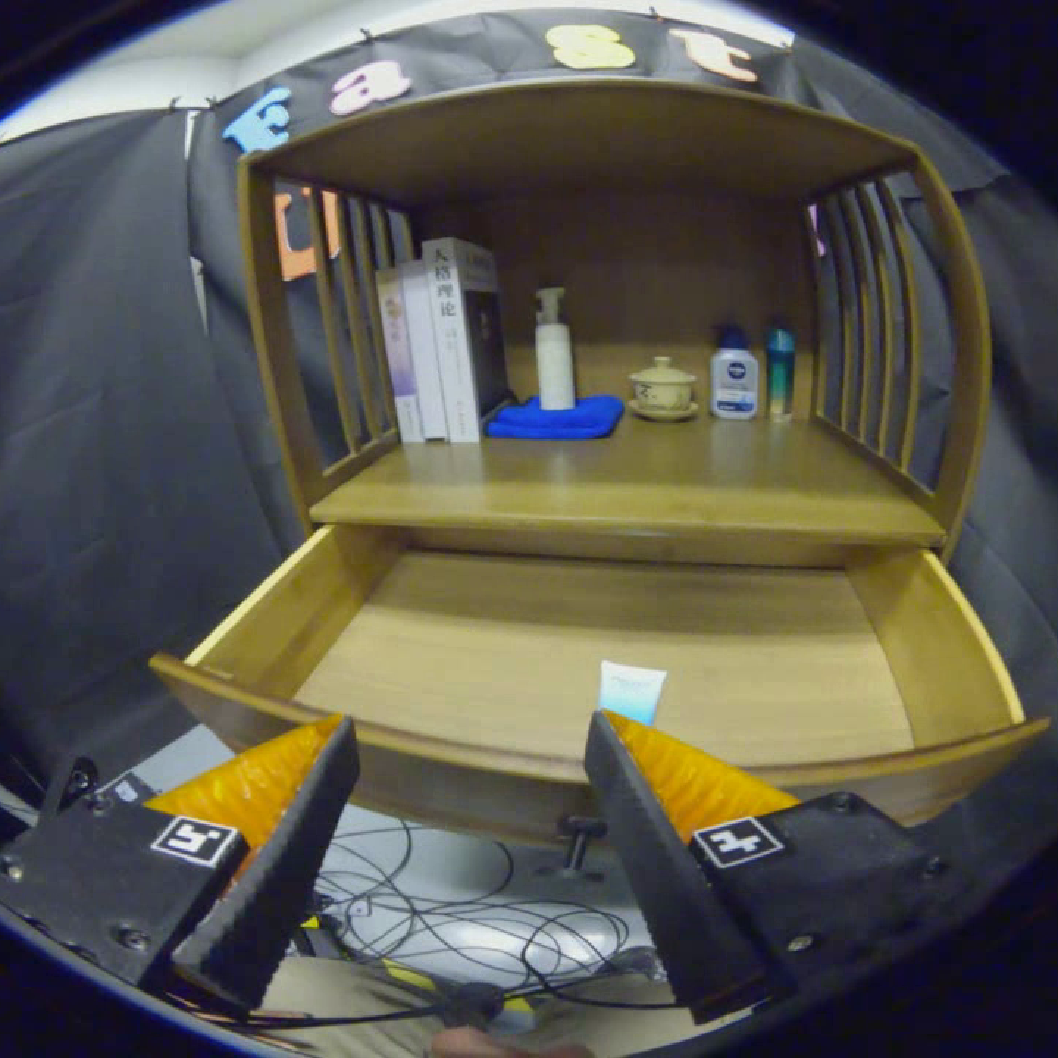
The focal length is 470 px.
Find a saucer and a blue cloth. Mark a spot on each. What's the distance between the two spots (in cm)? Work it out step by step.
Saucer: pixel (648, 413), depth ≈ 54.2 cm
Blue cloth: pixel (589, 420), depth ≈ 50.8 cm
Gap across the image ≈ 8.9 cm
Depth gap = 54.2 - 50.8 = 3.4 cm
Distance = √(gap across the image² + depth gap²) = √(8.9² + 3.4²) = 9.5 cm
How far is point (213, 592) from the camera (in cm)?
108.9
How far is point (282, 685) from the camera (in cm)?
32.9
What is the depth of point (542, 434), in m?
0.513
